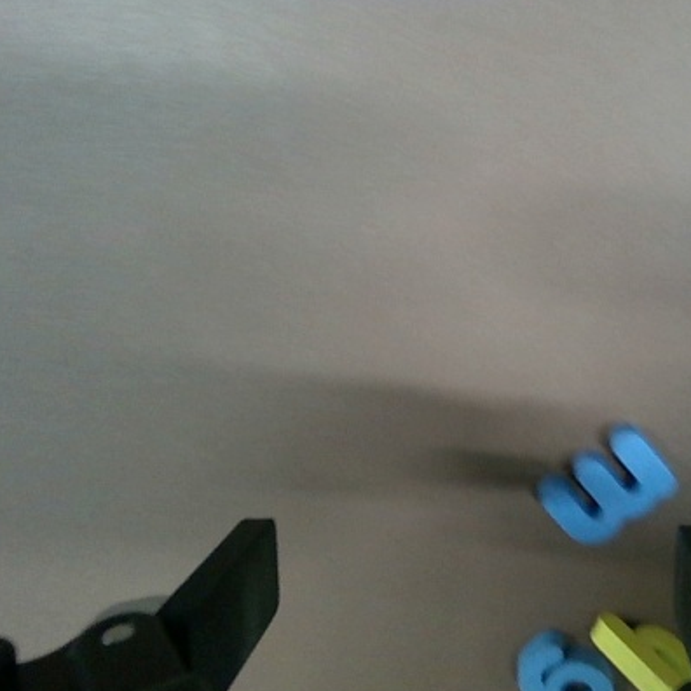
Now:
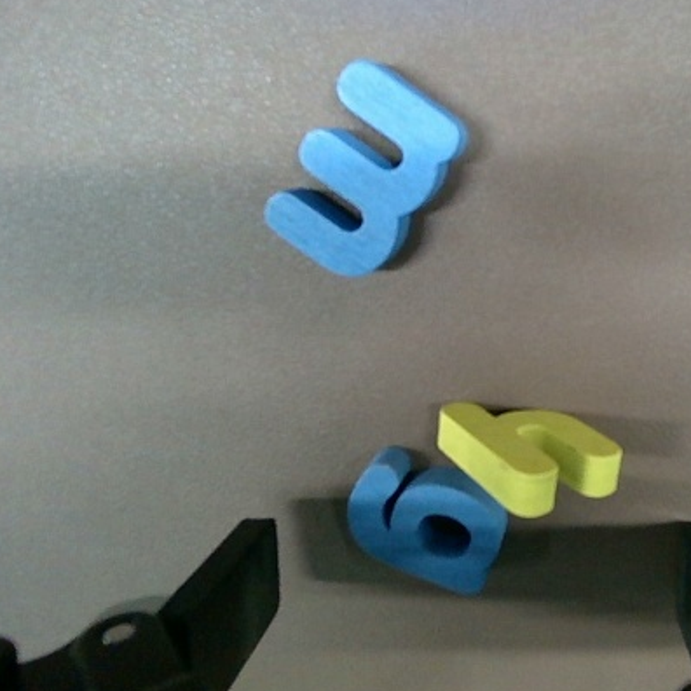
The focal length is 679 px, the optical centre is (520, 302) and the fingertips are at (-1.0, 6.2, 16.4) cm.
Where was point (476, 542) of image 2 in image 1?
out of view
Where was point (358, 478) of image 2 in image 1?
[525, 645]
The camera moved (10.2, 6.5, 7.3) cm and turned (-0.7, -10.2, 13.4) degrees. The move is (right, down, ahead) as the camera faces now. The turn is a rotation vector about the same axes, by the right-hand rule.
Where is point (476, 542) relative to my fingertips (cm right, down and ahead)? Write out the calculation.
Same point in image 1: out of view, so can't triangulate
Depth ≈ 14.0 cm
Right of the camera = (x − centre x) × depth ÷ focal length = (476 − 520) × 14.0 ÷ 679 = -0.9 cm
Down from the camera = (y − centre y) × depth ÷ focal length = (542 − 302) × 14.0 ÷ 679 = 4.9 cm
Offset = (right, down, depth) − fingertips = (-0.9, 4.9, 14.0) − (-1.0, 6.2, 16.4) = (0.1, -1.3, -2.4) cm
Would the fingertips close on that exact spot? maybe
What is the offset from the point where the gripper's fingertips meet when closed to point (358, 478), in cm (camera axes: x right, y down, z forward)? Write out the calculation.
Same point in image 1: (525, 645)
Lens distortion: small
Without the rotation = (525, 645) rotated by (0.7, 10.2, -13.4) degrees = (727, 619)
Disparity in x = 727 − 358 = 369 px
Pixels from centre = 727 − 520 = 207 px
Depth = (focal length × move right − pixels from centre × move ahead) ÷ disparity = (679 × 10.2 − 207 × 7.3) ÷ 369 = (6925.8 − 1511.1) ÷ 369 = 5414.7 ÷ 369 = 14.7 cm
Right of the camera = (x − centre x) × depth ÷ focal length = (358 − 520) × 14.7 ÷ 679 = -3.5 cm
Down from the camera = (y − centre y) × depth ÷ focal length = (478 − 302) × 14.7 ÷ 679 = 3.8 cm
Offset = (right, down, depth) − fingertips = (-3.5, 3.8, 14.7) − (-1.0, 6.2, 16.4) = (-2.5, -2.4, -1.7) cm
Would the fingertips close on that exact spot? no
